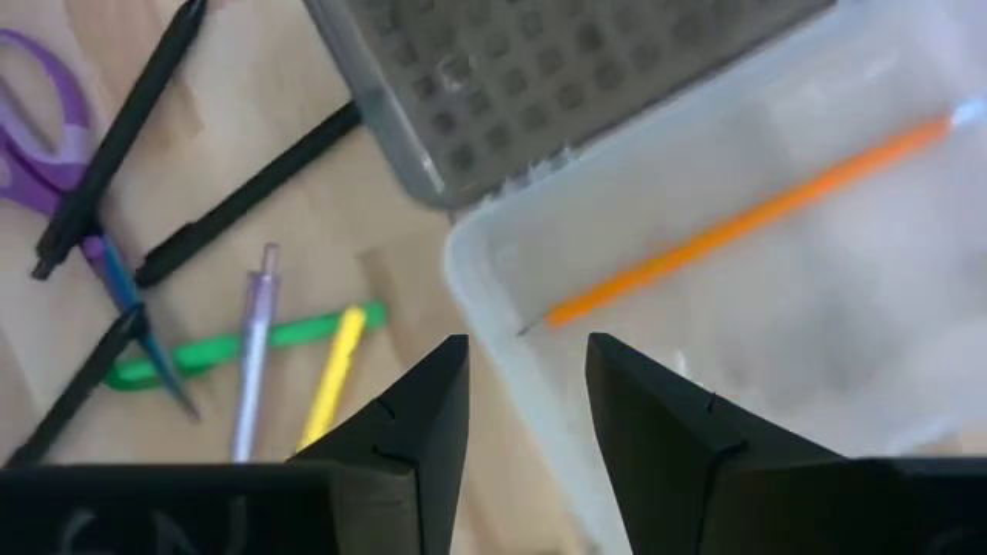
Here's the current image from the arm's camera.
jaw alignment to the purple-handled scissors at column 39, row 171:
Left 223 mm / up 20 mm.
EE-frame vertical error the orange pencil at column 916, row 139:
Up 38 mm.
remaining gripper advance to the purple-handled scissors at column 39, row 171:
140 mm.
range to the yellow pencil at column 355, row 316 from gripper tips:
127 mm.
the orange pencil at column 916, row 139 depth:
190 mm.
